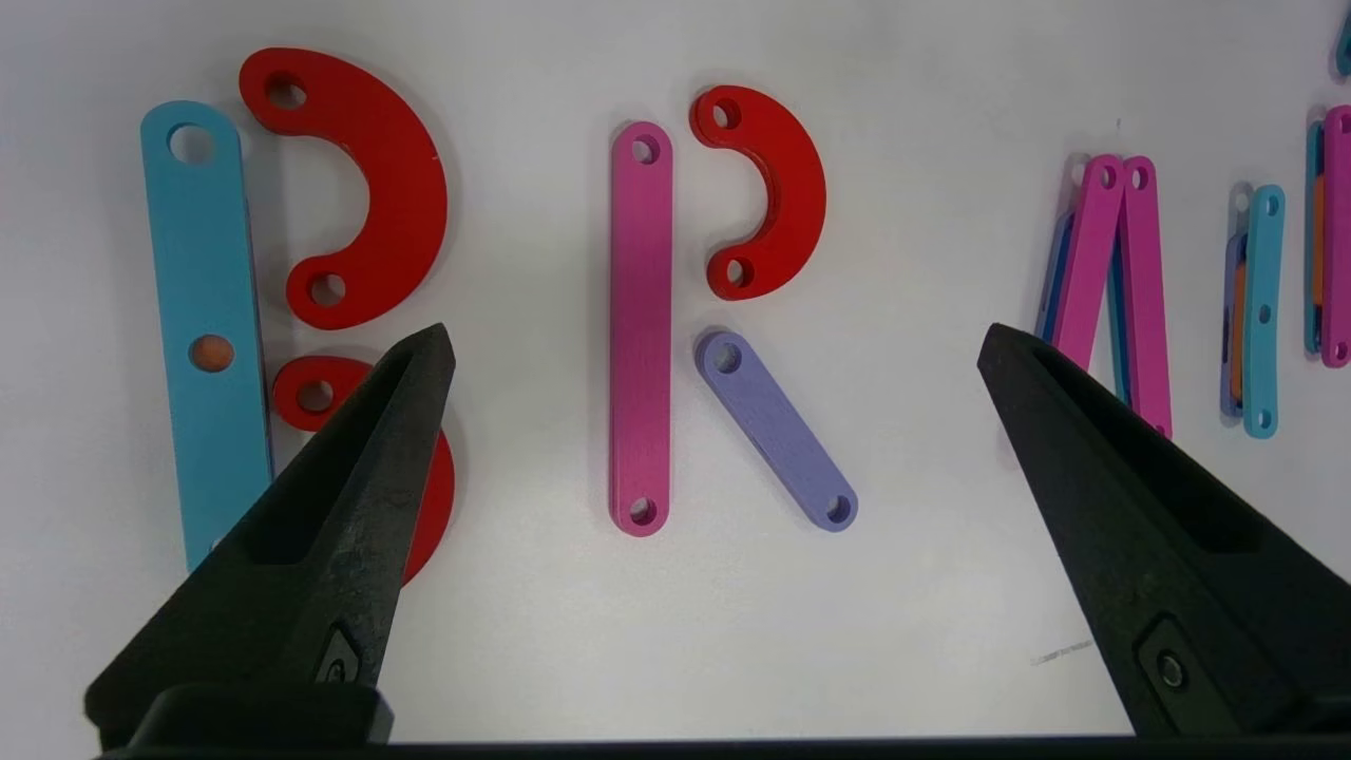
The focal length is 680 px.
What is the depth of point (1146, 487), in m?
0.082
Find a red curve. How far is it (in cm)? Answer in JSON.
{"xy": [800, 194], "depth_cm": 23.0}
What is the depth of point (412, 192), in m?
0.186
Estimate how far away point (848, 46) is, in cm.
24.1
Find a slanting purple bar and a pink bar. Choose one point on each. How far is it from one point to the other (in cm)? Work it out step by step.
Slanting purple bar: pixel (778, 431), depth ≈ 23.4 cm
Pink bar: pixel (640, 326), depth ≈ 21.3 cm
Offset across the image ≈ 5.8 cm
Depth offset = 23.4 - 21.3 = 2.1 cm
Distance = √(offset across the image² + depth offset²) = √(5.8² + 2.1²) = 6.2 cm
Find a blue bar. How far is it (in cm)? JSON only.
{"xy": [206, 326], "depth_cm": 16.8}
